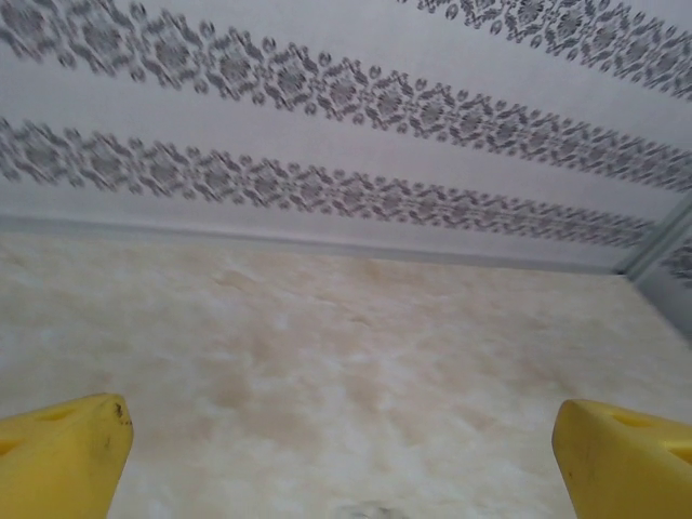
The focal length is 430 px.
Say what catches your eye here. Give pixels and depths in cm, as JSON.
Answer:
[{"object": "pattern-striped wall", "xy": [324, 141], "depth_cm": 51.7}]

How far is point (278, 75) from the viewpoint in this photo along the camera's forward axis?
451 millimetres

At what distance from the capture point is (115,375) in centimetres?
36.9

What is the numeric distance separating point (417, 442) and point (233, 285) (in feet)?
0.852

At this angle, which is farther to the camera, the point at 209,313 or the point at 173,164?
the point at 173,164

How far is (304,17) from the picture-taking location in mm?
420

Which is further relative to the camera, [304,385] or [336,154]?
[336,154]

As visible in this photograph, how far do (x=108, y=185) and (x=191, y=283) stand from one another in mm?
152

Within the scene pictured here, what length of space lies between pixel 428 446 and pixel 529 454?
0.118m

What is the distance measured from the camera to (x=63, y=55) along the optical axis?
0.390m

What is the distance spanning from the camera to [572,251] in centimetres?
79.4

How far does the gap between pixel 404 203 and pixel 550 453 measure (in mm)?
357

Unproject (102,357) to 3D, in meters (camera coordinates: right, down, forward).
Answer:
(-0.212, 0.084, 0.377)

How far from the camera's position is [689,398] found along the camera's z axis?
0.596 m

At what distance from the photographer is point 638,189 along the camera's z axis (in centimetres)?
72.1

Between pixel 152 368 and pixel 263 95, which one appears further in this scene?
pixel 263 95

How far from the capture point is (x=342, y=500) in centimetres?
35.0

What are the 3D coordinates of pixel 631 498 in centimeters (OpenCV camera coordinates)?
(5.0, 4.0, 7.1)
